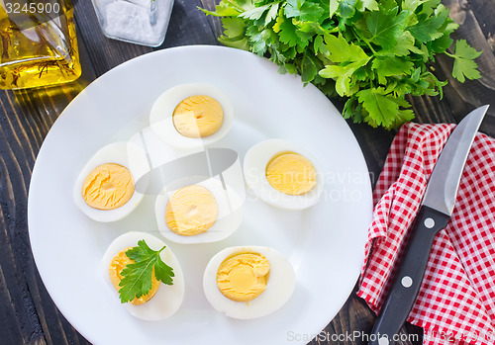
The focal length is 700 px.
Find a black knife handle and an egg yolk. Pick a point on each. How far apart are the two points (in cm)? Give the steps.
Black knife handle: at (408, 276), depth ≈ 43.3 cm
Egg yolk: at (117, 276), depth ≈ 41.9 cm
Offset across the image ≈ 17.9 cm
Depth offset = 43.3 - 41.9 = 1.4 cm
Distance = √(offset across the image² + depth offset²) = √(17.9² + 1.4²) = 18.0 cm
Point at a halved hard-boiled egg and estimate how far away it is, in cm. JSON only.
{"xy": [248, 282], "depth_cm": 42.0}
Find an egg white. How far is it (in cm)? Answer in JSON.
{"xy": [264, 300], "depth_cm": 42.2}
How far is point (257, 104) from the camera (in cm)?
45.3
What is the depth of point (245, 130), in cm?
46.0
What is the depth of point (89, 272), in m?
0.430
